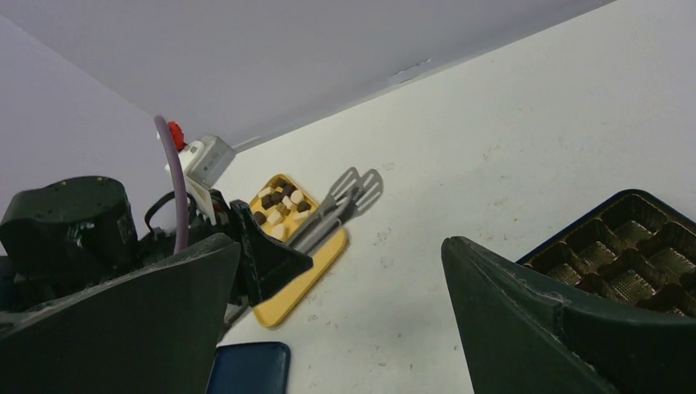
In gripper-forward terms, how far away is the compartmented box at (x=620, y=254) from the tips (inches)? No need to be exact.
4 in

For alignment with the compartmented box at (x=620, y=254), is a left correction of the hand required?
no

